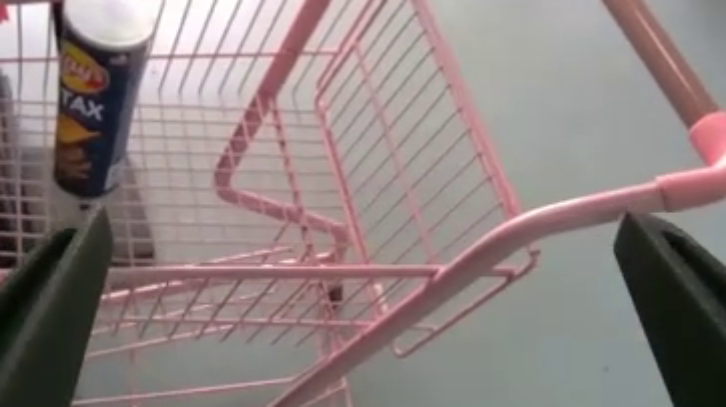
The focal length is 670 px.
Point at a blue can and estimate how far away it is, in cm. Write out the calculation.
Pixel: (97, 93)
Edges: (58, 91), (136, 95)
Size in pixels = sqrt((136 - 58)^2 + (95 - 91)^2) = 78 px
Real size ≈ 6.6 cm
Depth = focal length * real size / size in pixels = 670 * 6.6 / 78 = 56.7 cm
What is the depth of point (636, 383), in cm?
146.4
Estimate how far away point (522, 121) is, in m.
1.90
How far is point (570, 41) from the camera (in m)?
2.15
